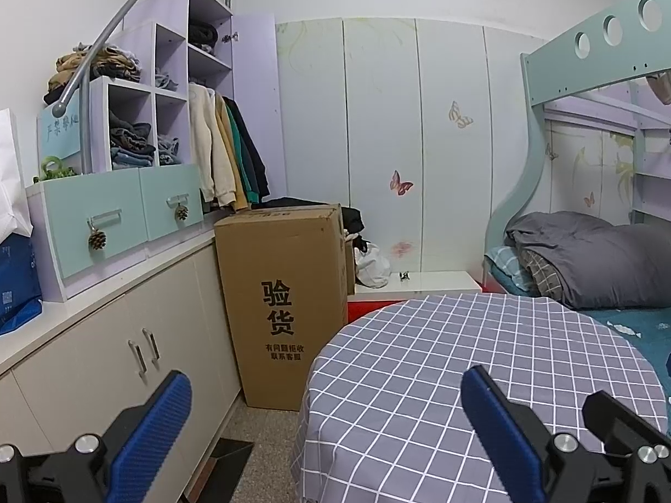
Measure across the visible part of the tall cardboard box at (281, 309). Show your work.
Actual size ≈ 46.2 cm
Opposite edges: (228, 314), (346, 304)
Size in the image = √((346 - 228)² + (314 - 304)²) = 118 px
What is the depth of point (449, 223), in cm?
176.9
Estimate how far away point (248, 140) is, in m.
1.502
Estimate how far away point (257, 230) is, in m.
1.158
